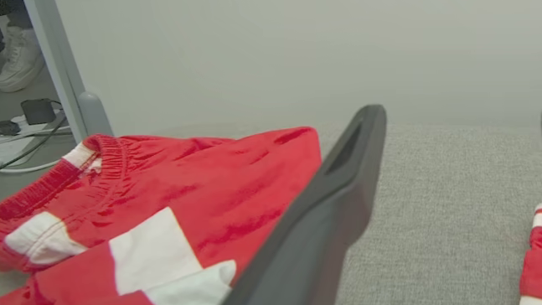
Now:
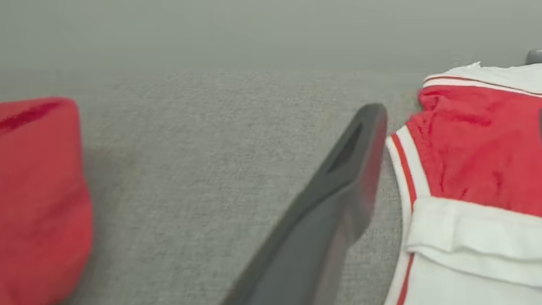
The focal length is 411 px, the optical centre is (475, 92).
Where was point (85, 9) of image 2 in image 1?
[268, 87]
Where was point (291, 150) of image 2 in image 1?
[427, 167]
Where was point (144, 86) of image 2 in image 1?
[331, 130]
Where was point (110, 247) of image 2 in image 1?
hidden
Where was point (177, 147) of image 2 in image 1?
hidden
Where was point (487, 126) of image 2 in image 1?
out of view
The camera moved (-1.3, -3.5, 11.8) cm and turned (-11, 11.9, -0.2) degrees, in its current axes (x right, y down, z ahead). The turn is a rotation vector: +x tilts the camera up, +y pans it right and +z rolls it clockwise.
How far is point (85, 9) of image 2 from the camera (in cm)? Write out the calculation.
Match in image 1: (268, 87)
Lens distortion: too large to triangulate
Depth ≈ 50.1 cm
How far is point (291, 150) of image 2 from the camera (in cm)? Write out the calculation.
Match in image 1: (427, 167)
Lens distortion: small
Without the rotation = (427, 167) rotated by (11, -11.9, 0.2) degrees = (338, 88)
Shift in y = 88 - 150 = -62 px
Pixels from centre = 88 - 92 = -4 px
Depth = (focal length * move down - pixels from centre * move ahead) / shift = (411 * (-3.5) - (-4) * 11.8) / (-62) = (-1438.5 - (-47.2)) / (-62) = -1391.3 / (-62) = 22.4 cm
